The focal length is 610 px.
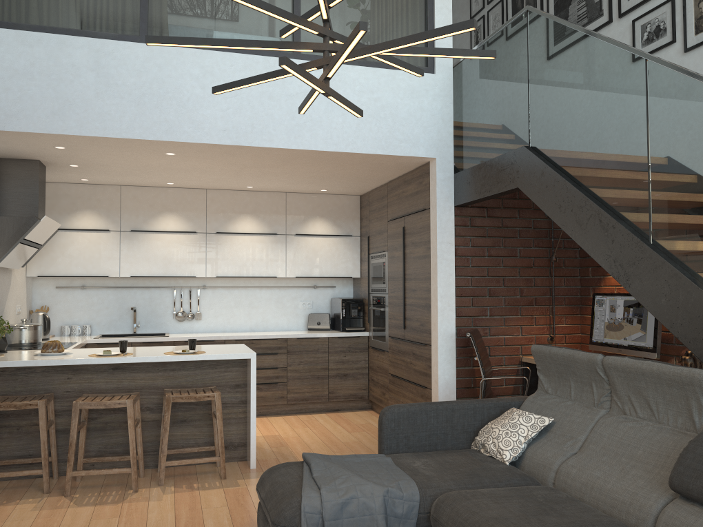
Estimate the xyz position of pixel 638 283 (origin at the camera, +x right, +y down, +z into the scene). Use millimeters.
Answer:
(1437, 100, 3061)

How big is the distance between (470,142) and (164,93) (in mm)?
2368

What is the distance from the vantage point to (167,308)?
21.9ft

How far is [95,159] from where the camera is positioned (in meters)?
5.05

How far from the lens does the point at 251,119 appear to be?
4.61 m

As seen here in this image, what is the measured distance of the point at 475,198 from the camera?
4.70m

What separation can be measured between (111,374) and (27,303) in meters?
2.22

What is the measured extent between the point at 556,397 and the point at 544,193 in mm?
1251

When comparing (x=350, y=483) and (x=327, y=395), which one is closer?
(x=350, y=483)

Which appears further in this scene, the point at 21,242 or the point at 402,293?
the point at 402,293

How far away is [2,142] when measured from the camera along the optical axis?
4470 mm

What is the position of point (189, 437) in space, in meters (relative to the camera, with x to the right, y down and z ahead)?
(-1.22, 1.31, 4.60)

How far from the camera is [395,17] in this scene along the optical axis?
5033 millimetres

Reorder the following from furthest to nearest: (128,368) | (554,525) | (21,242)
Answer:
(21,242) > (128,368) > (554,525)

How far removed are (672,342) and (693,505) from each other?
2334 millimetres

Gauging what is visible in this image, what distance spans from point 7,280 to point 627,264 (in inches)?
194

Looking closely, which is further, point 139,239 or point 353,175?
point 139,239

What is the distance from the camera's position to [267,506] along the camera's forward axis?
2.81m

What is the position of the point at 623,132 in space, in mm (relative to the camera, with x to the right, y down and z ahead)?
(1439, -693, 3234)

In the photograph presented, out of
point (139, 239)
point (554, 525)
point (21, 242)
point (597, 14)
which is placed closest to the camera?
point (554, 525)

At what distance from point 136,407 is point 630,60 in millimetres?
3778

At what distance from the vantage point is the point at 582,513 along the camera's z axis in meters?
2.49

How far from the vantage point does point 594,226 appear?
3.38m
